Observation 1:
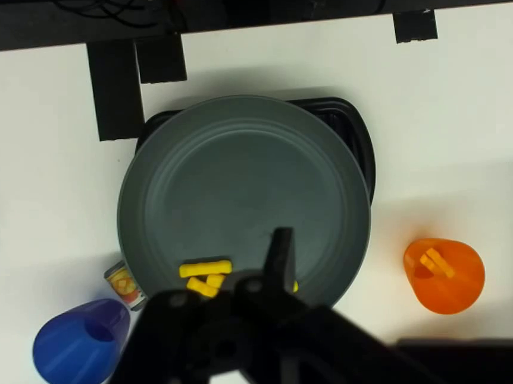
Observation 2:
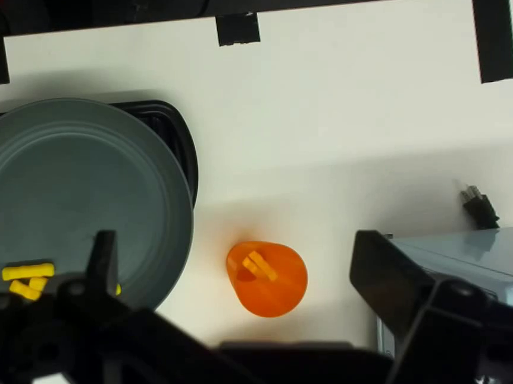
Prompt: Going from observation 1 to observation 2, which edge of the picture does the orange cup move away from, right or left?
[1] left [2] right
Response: 2

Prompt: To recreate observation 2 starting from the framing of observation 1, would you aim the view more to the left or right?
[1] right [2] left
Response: 1

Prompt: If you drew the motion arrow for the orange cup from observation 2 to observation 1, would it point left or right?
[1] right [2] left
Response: 1

